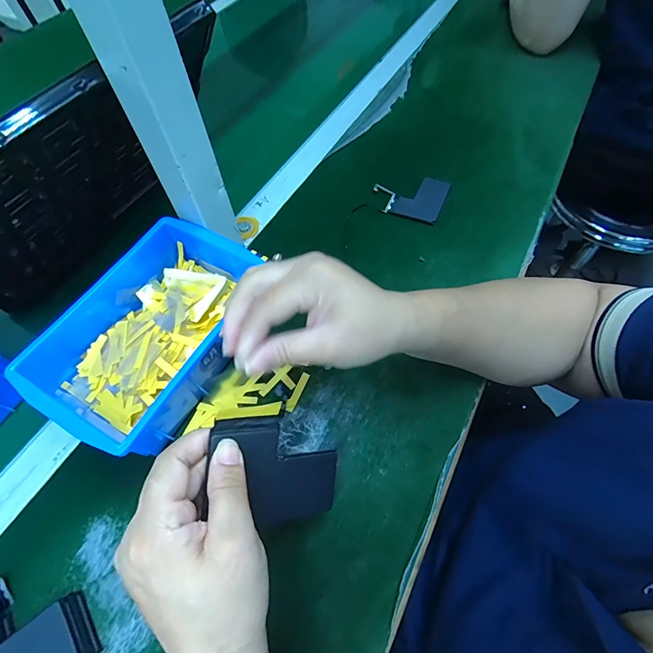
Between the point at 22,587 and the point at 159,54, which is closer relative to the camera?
the point at 159,54

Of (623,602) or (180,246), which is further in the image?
(180,246)

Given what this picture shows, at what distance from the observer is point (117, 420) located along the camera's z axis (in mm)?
312

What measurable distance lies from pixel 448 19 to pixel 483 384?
787 mm

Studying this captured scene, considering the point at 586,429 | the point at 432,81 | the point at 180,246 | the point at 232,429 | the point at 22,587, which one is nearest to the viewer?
the point at 232,429

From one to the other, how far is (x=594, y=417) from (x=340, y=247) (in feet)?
0.957

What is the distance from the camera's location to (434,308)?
9.59 inches

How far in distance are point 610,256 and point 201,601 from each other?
51.26 inches

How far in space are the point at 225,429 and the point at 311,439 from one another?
0.122 meters

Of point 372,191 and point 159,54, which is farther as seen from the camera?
point 372,191

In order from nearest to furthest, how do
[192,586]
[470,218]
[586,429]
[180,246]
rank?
[192,586] → [586,429] → [180,246] → [470,218]

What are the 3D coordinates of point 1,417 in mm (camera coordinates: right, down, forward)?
(-298, 83, 327)

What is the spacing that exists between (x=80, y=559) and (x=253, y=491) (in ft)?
0.604

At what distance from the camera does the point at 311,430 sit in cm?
31.8

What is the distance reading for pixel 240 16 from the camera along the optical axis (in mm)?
1525

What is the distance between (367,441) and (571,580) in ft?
0.517

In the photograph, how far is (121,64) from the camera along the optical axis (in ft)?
0.773

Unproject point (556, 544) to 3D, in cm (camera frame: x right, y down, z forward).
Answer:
(13.1, 12.4, 20.3)

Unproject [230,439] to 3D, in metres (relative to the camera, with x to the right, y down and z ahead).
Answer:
(-0.055, 0.065, 0.206)

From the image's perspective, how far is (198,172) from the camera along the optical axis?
31.6cm

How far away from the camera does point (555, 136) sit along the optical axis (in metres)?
0.517

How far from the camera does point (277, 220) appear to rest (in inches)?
17.93

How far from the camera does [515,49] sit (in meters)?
0.666
